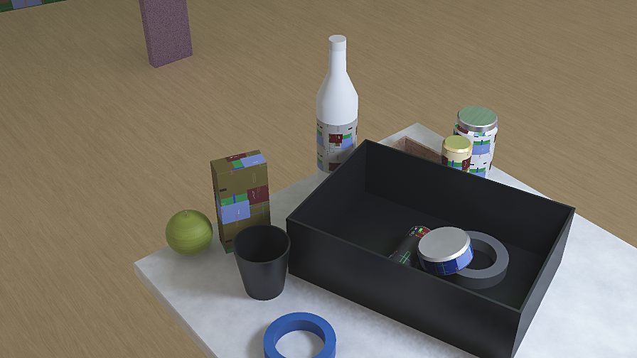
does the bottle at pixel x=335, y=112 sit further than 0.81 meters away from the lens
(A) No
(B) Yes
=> (B)
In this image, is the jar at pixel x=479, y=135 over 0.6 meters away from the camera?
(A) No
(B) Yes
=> (B)
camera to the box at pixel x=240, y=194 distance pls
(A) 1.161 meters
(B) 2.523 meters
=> (A)
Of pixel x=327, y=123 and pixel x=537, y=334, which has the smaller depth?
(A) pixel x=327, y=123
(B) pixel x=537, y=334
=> (B)
